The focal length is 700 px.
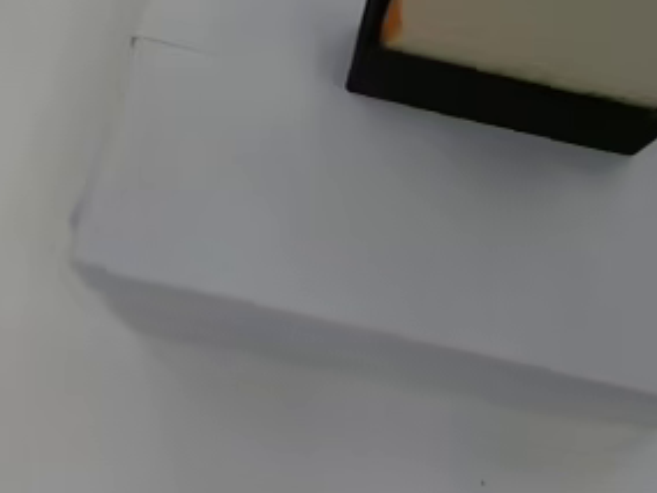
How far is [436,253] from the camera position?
26.3 centimetres

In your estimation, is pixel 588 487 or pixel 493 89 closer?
pixel 493 89

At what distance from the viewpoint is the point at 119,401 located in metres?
0.34

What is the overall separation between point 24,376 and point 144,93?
15.4 centimetres

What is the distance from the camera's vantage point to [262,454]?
0.34m

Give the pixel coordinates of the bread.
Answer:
(549, 21)

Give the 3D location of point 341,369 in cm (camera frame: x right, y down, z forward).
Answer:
(0.6, 6.0, 34.5)

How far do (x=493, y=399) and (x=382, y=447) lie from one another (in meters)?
0.06

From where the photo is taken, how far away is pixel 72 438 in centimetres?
32.9

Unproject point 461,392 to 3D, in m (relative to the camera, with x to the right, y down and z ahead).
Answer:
(0.065, 0.071, 0.345)

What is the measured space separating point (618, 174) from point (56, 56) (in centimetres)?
28.9

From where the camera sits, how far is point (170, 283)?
0.819 feet

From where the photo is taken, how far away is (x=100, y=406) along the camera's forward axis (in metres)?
0.33

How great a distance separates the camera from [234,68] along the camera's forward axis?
0.902 feet

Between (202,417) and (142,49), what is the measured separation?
0.17 m

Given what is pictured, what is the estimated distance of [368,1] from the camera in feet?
0.83

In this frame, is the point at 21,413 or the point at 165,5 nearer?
the point at 165,5
